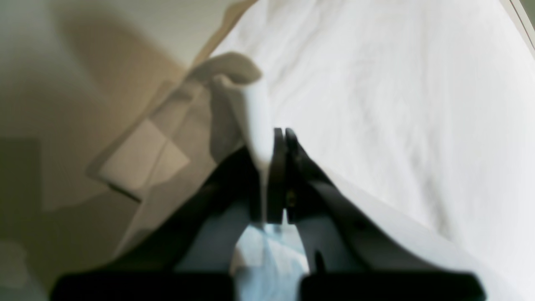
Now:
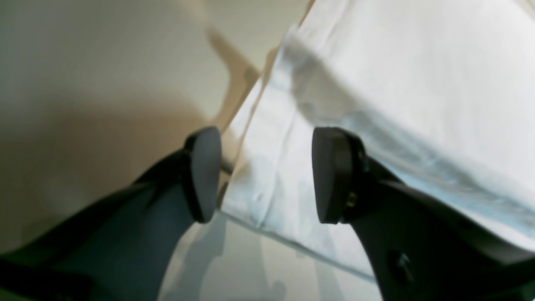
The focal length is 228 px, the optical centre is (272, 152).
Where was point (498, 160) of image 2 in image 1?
[464, 195]
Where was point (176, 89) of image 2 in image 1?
[40, 26]
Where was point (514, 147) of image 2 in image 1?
[479, 182]
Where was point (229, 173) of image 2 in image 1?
[125, 192]
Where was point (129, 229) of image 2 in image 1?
on the gripper
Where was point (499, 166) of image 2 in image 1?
[463, 202]
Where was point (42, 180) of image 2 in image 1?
out of view
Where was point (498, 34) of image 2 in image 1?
[488, 52]
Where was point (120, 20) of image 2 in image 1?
out of view
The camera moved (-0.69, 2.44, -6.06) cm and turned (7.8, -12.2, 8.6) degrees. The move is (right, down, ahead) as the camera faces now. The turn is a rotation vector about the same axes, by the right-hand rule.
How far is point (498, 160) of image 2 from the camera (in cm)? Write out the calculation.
In image 1: (464, 195)
Lens distortion: small
Corrected for the turn = (464, 195) rotated by (-7.8, 12.2, -8.6) degrees = (585, 201)
Shift in x = 585 - 498 = 87 px
Pixels from centre = 585 - 272 = 313 px
Depth = (focal length · move right - pixels from centre · move ahead) / shift = (228 · (-0.69) - 313 · (-6.06)) / 87 = (-157.32 - (-1896.78)) / 87 = 1739.46 / 87 = 20.0 cm
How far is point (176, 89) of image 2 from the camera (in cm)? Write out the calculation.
In image 1: (40, 26)
Lens distortion: too large to triangulate
Estimated depth ≈ 18.1 cm
